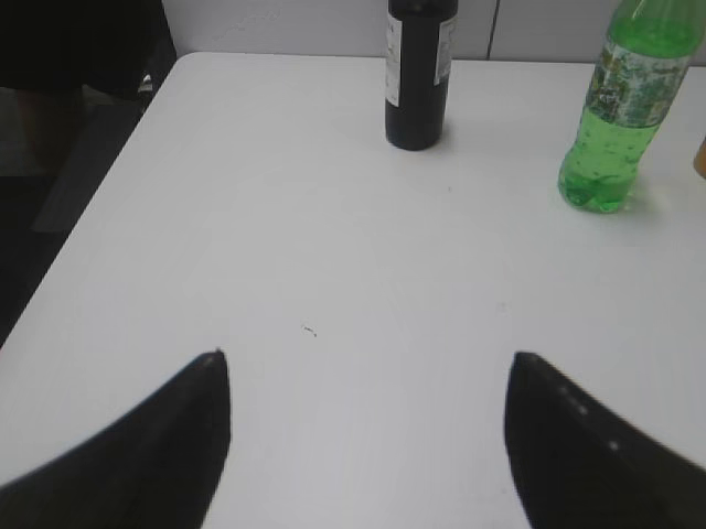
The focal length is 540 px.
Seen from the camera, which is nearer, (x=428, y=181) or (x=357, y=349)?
(x=357, y=349)

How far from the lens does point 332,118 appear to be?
22.19 inches

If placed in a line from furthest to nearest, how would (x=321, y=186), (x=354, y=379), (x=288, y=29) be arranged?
(x=288, y=29), (x=321, y=186), (x=354, y=379)

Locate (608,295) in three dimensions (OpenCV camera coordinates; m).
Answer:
(0.191, 0.035, 0.414)

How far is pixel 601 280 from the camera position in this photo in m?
0.42

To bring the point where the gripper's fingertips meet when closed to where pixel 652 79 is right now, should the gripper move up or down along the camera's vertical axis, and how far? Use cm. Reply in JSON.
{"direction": "up", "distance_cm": 14.5}

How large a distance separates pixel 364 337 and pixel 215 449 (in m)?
0.28

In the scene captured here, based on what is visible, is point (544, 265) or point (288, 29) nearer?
point (544, 265)

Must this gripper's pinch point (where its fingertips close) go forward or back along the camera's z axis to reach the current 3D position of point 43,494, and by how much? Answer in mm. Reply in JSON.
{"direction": "back", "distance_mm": 53}

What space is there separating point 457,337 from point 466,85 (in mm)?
343

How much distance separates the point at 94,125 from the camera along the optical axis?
60.9 centimetres

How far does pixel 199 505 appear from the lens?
10.1cm

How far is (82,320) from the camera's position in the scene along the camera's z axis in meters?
0.38

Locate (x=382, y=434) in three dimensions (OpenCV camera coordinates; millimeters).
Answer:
(16, 114, 335)

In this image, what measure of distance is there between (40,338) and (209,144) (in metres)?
0.23

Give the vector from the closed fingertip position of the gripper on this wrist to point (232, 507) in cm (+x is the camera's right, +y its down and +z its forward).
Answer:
(-7.1, 11.1, 18.3)

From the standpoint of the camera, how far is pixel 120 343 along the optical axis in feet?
1.22

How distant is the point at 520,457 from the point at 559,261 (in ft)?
1.16

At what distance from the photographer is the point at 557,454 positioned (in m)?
0.09

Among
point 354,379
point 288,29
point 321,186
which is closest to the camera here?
point 354,379

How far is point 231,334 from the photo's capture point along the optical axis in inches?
14.96

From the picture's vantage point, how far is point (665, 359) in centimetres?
37.6

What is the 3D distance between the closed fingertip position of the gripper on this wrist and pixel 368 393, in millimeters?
241

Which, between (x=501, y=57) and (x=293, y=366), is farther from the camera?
(x=501, y=57)

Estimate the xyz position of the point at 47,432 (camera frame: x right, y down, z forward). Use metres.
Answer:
(-0.185, 0.110, 0.328)

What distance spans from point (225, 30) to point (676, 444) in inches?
23.44

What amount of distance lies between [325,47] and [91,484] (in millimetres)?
637
